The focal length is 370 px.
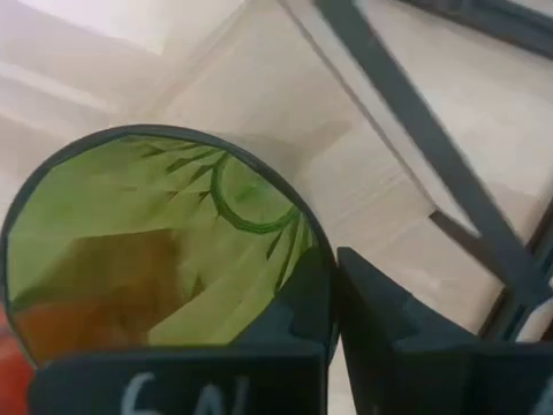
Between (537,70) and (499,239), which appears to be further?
(537,70)

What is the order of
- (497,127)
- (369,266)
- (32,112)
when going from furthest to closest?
(32,112), (497,127), (369,266)

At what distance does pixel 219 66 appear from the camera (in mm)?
257

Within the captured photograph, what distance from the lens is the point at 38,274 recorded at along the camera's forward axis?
0.128 metres

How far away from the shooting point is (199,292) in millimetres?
149

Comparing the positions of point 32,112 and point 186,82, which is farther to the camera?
point 32,112

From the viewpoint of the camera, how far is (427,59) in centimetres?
28.0

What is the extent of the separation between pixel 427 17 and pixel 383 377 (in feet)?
0.940

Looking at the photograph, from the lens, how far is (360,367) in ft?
0.251

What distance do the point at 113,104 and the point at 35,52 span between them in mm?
74

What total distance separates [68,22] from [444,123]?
0.306m

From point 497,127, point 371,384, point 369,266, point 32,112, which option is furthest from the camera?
point 32,112

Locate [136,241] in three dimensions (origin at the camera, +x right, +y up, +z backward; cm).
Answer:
(-5.4, -1.3, -14.9)

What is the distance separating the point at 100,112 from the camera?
31.5cm

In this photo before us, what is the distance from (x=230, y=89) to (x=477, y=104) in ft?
0.619

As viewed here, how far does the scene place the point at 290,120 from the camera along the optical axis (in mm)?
262

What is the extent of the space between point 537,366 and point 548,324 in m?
0.362

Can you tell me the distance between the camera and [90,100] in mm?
314

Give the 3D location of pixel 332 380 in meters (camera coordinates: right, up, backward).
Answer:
(0.052, -0.162, -0.350)

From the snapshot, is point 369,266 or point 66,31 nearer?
point 369,266

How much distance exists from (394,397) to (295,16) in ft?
0.828

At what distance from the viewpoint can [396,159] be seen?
0.262 meters

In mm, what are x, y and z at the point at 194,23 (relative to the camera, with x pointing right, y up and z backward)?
(-63, 142, -292)
